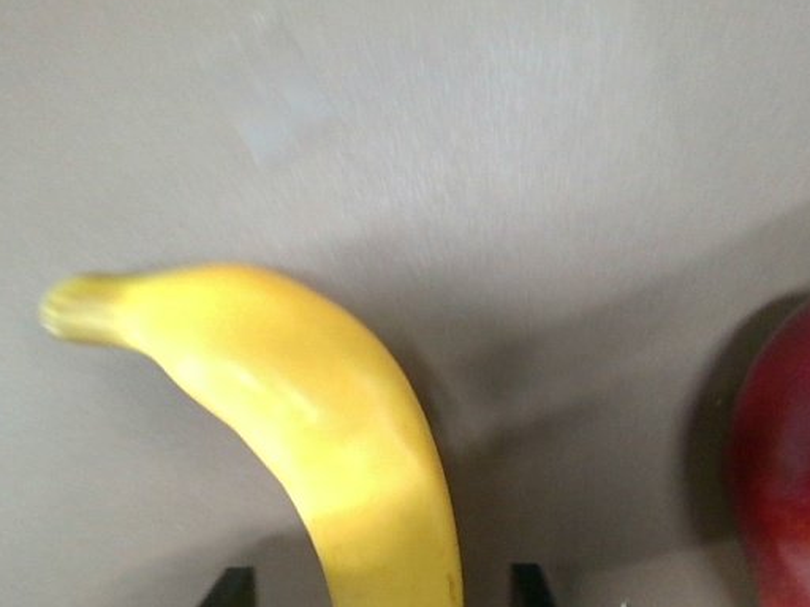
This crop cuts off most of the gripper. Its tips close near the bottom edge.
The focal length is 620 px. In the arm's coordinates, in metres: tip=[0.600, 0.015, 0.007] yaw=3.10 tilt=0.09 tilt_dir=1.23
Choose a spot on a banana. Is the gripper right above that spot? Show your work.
Banana: pixel (339, 481)
Where the gripper would land: (384, 592)
Offset right in the image ≈ -0.008 m
Offset up in the image ≈ 0.039 m
Image right, in the arm's axes = (cos(yaw), sin(yaw)) = (cos(3.10), sin(3.10)) = (-0.999, 0.042)
Image up, in the arm's axes = (-sin(yaw), cos(yaw)) = (-0.042, -0.999)
Move = offset right × image right + offset up × image up = -0.008 × (-0.999, 0.042) + 0.039 × (-0.042, -0.999) = (0.006, -0.039) m
New position = tip + move = (0.600, 0.015) + (0.006, -0.039) = (0.606, -0.024) m
Distance to move = √(0.006² + (-0.039)²) = 0.039 m
Lined up (within 0.02 m)? 0.039 ≥ 0.02, so no
